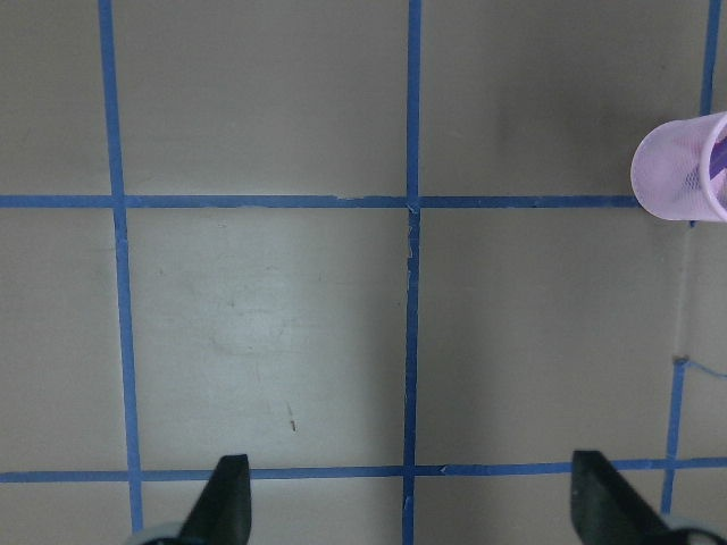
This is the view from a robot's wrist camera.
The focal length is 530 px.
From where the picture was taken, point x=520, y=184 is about 0.440 meters away.
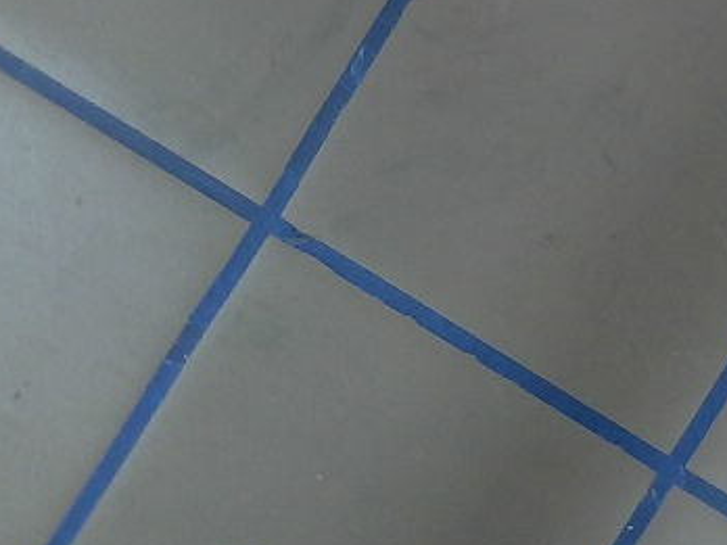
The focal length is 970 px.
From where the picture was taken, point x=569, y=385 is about 0.480 meters away.
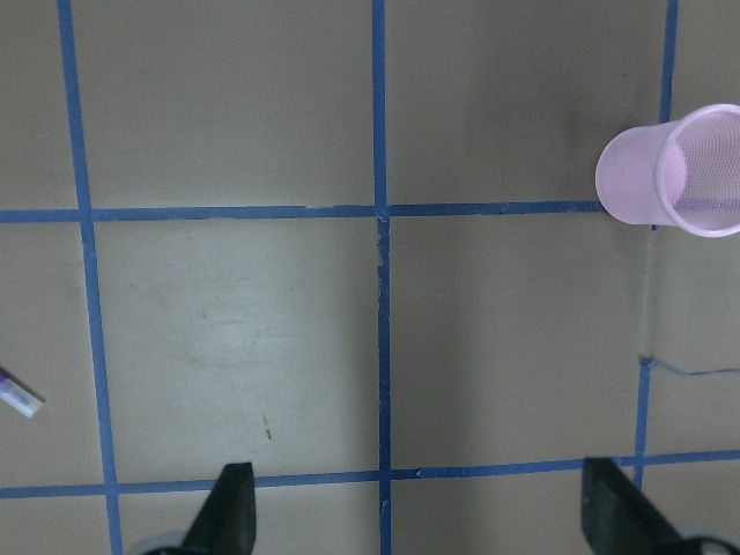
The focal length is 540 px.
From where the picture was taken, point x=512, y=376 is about 0.483 meters away.
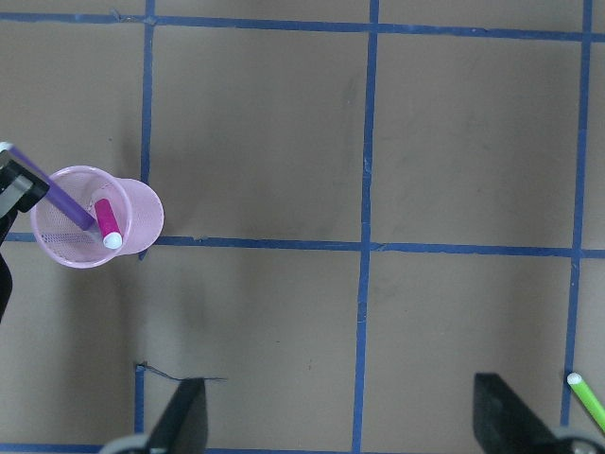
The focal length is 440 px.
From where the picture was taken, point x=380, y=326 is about 0.494 meters away.
